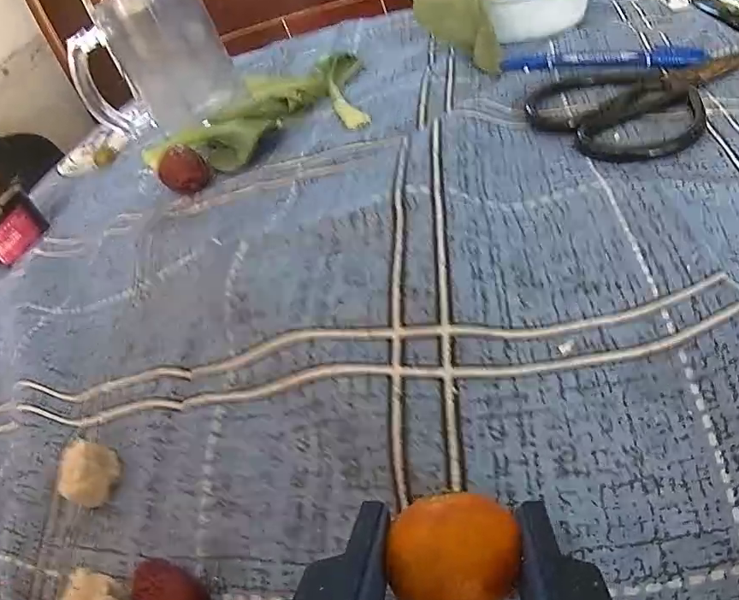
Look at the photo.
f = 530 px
Which would the camera see as farther away: the point at [213, 390] or the point at [706, 458]? the point at [213, 390]
Which would the camera see as farther away: the point at [73, 307] or the point at [545, 556]? the point at [73, 307]
Which would the camera see as farther away: the point at [436, 585] or the point at [234, 184]? the point at [234, 184]
camera to the point at [75, 388] distance pls 226 millimeters
If I drew a straight line from the point at [73, 307] to the point at [213, 390], how long would it be? 159 millimeters
How distant is the point at [234, 184] from the point at [545, 556]? 276 millimeters
how far apart the point at [75, 388] and the point at [436, 585] 208 millimeters
